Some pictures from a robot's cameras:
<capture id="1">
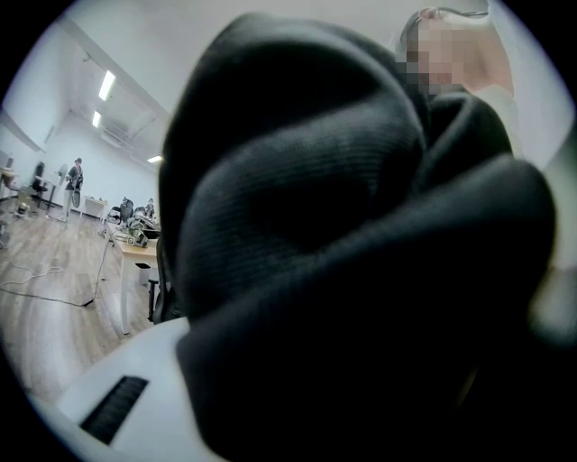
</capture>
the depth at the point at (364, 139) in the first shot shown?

~85mm

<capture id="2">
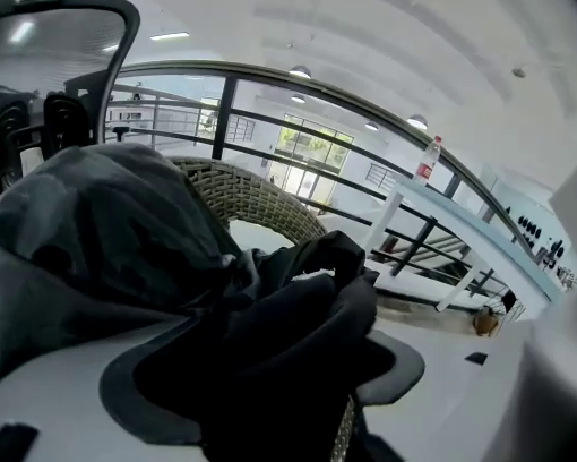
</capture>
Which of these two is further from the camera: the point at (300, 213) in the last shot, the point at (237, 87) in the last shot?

The point at (237, 87) in the last shot

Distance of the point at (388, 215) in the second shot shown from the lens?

~786mm

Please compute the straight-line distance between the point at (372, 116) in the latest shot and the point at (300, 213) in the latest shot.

~722mm

